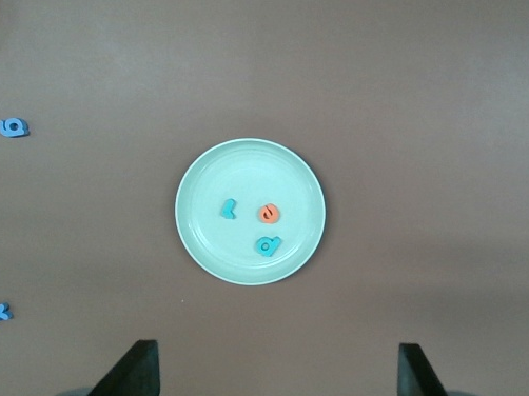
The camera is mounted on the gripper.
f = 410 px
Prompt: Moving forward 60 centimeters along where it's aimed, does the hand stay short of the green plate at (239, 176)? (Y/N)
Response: N

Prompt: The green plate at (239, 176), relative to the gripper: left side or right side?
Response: left

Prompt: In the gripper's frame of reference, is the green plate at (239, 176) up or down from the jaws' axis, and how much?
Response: up 5.1 centimeters

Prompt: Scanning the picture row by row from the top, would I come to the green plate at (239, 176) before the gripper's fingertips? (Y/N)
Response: Y

